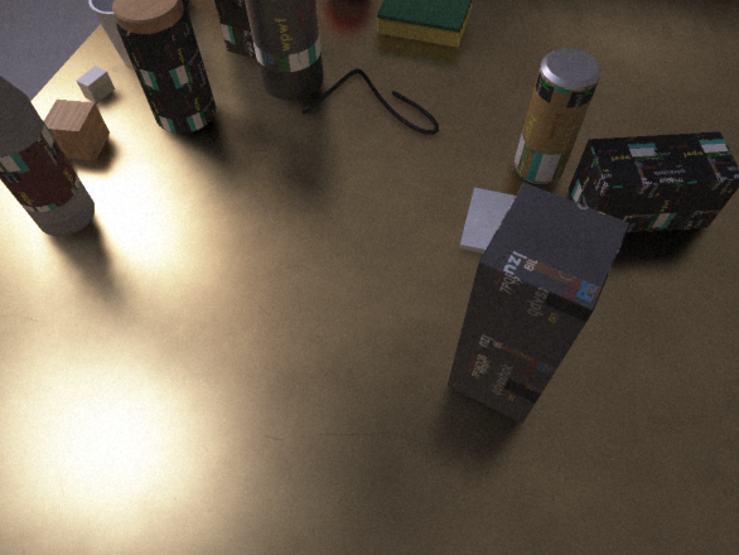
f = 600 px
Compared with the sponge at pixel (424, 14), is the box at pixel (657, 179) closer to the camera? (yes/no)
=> Yes.
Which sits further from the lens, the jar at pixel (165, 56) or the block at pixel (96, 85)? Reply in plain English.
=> That would be the block.
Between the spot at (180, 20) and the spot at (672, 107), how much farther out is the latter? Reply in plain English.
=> Estimated 10.8 cm.
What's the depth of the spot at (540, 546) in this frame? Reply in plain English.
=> The depth is 44.6 cm.
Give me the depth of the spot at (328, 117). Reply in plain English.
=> Roughly 69.3 cm.
